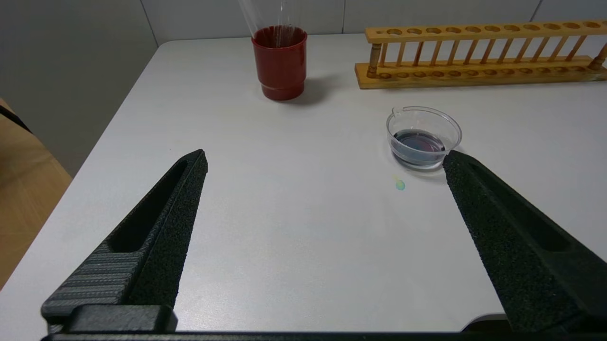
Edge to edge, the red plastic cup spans 7.3cm.
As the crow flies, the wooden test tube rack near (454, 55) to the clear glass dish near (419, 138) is 20.3cm.
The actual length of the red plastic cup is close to 11.2cm.
